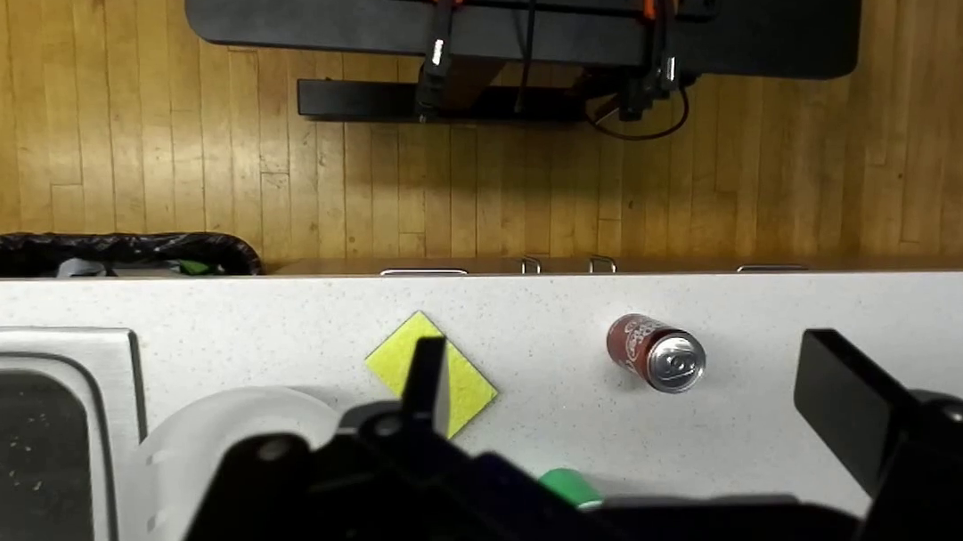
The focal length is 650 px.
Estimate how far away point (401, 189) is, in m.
1.440
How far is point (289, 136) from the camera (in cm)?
139.4
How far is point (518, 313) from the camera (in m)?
0.644
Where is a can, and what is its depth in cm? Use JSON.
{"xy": [651, 347], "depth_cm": 55.7}
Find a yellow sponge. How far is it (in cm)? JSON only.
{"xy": [473, 391], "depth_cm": 62.6}
